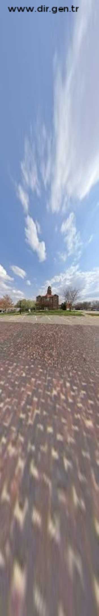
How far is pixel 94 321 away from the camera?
26.2m

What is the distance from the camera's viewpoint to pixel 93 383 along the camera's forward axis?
15.7 feet

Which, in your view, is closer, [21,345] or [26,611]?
[26,611]

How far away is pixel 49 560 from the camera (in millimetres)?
1476

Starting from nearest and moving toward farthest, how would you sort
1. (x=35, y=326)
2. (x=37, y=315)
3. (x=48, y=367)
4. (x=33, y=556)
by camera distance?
1. (x=33, y=556)
2. (x=48, y=367)
3. (x=35, y=326)
4. (x=37, y=315)

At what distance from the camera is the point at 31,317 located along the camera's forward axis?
35.8 metres

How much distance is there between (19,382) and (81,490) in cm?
287

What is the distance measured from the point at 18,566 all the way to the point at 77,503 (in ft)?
2.06

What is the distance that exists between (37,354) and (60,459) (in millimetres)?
5119

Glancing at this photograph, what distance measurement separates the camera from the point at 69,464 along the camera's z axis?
2301 mm

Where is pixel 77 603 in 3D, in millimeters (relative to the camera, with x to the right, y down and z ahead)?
(161, 1709, 1274)

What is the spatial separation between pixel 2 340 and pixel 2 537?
881 centimetres

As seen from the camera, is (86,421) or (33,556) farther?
(86,421)

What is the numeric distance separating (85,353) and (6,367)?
326 centimetres

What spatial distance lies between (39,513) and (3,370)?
3.95 meters

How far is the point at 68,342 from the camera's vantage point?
9992 millimetres

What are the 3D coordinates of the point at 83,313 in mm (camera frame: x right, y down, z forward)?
(8405, 1348, 55438)

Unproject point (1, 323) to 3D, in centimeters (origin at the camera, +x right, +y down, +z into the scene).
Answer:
(-471, 149, 2158)

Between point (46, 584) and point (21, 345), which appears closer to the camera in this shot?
point (46, 584)

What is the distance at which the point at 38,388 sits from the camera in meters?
4.41

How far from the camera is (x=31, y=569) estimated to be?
143 centimetres

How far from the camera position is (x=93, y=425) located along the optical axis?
3066 mm

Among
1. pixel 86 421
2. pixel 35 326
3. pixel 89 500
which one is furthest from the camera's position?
pixel 35 326
